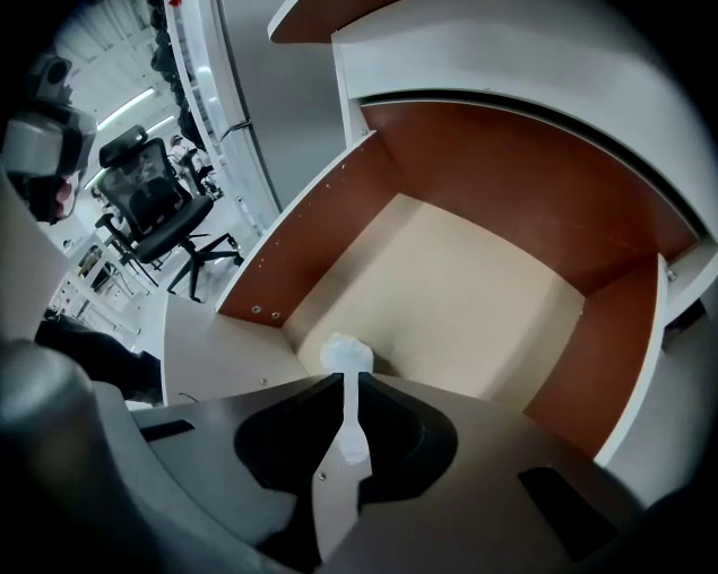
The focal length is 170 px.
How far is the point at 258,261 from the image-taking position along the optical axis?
6.54 inches

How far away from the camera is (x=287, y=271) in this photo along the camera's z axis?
0.196 meters

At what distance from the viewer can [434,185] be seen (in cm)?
18.1

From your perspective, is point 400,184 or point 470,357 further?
point 400,184

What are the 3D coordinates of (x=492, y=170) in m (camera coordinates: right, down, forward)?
(0.120, -0.105, 0.114)

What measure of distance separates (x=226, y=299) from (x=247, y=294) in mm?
24

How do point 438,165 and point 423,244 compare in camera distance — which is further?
point 423,244

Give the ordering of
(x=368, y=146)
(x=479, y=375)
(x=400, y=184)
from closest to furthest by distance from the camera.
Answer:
(x=479, y=375)
(x=368, y=146)
(x=400, y=184)

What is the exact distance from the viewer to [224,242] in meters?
0.909

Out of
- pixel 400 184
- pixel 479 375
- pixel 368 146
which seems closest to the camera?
pixel 479 375

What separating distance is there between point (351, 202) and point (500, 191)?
0.163 m

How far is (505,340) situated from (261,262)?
26.5 centimetres

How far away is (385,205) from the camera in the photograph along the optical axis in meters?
0.234

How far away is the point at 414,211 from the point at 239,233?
126.3 centimetres

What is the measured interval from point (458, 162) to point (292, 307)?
26.2 cm

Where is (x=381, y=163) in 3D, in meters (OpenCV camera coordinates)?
(0.029, -0.155, 0.188)

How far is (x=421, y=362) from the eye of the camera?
164mm

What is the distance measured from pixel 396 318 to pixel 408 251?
0.083 meters

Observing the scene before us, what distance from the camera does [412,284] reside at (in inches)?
7.62

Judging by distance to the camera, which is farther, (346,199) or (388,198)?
(388,198)

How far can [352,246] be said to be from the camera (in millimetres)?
236

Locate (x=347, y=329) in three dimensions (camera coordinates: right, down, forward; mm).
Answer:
(-14, 51, 203)

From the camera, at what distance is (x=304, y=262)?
20.5 cm
